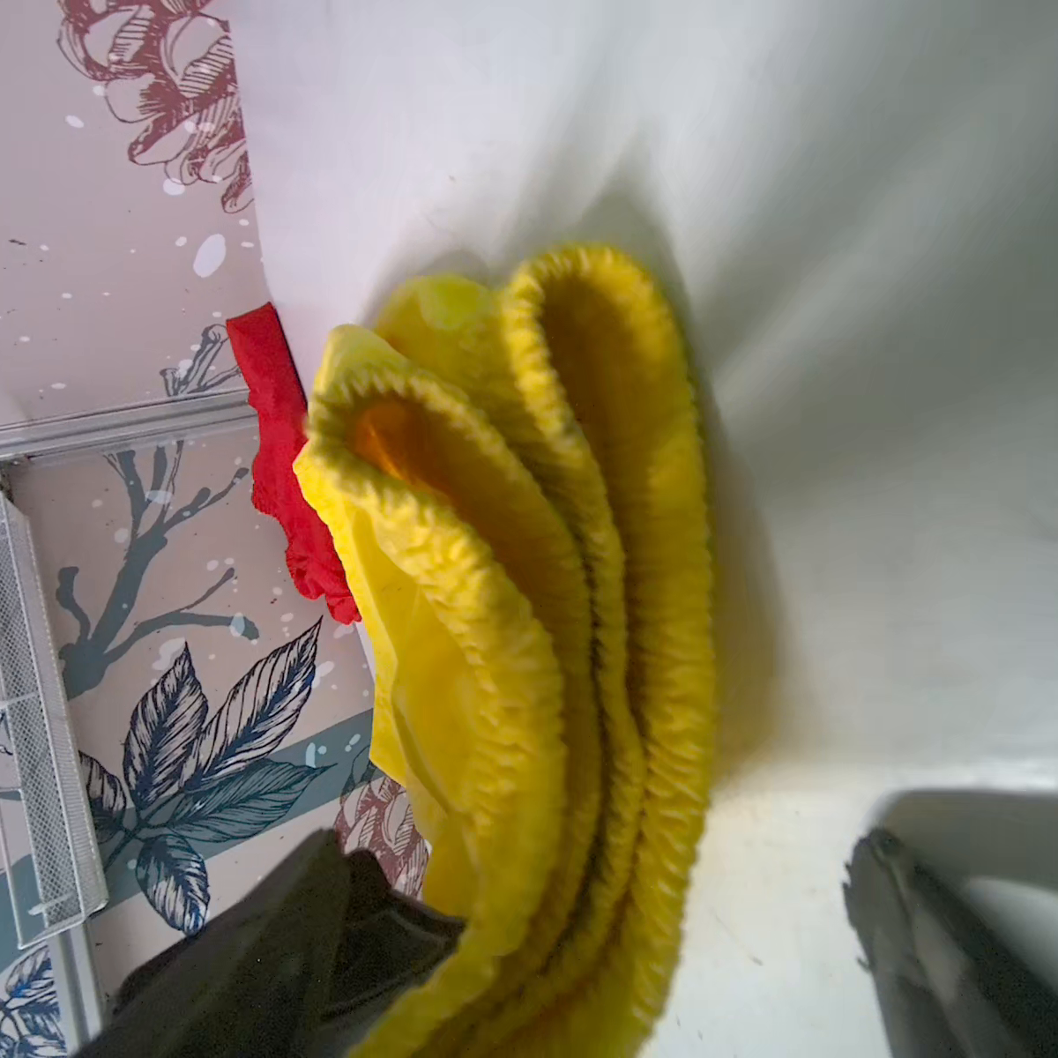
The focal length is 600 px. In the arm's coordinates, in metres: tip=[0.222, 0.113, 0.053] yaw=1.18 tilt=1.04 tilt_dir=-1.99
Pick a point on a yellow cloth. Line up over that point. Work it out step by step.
Yellow cloth: at (500, 465)
Spot straight below the gripper: (780, 751)
Offset right in the image ≈ -0.040 m
Offset up in the image ≈ 0.050 m
Image right, in the arm's axes = (cos(yaw), sin(yaw)) = (cos(1.18), sin(1.18)) = (0.381, 0.925)
Image up, in the arm's axes = (-sin(yaw), cos(yaw)) = (-0.925, 0.381)
Move = offset right * image right + offset up * image up = -0.040 * (0.381, 0.925) + 0.050 * (-0.925, 0.381) = (-0.061, -0.018) m
Target = tip + move = (0.222, 0.113) + (-0.061, -0.018) = (0.161, 0.095) m
Distance to move = sqrt((-0.061)^2 + (-0.018)^2) = 0.064 m
Lined up already (within 0.02 m)? 0.064 >= 0.02, so no
